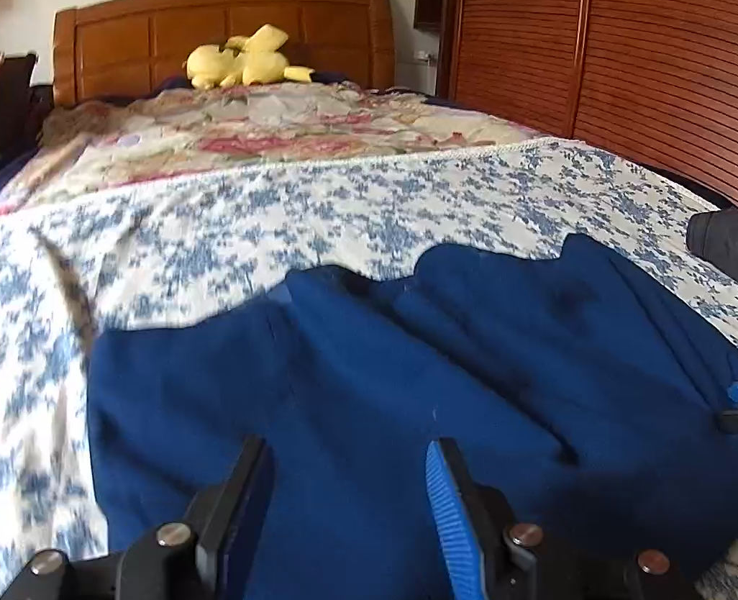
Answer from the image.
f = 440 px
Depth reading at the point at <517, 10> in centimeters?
122.2 cm.
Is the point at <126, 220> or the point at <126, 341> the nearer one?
The point at <126, 341>.
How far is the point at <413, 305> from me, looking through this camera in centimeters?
36.2 cm.
